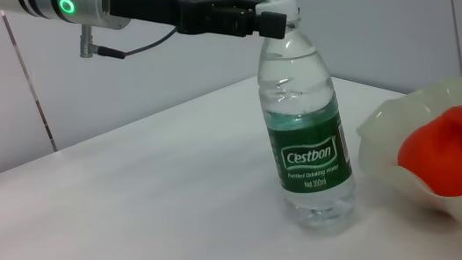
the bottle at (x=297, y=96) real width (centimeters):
6
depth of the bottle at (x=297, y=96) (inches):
16
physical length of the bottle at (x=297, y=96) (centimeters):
19
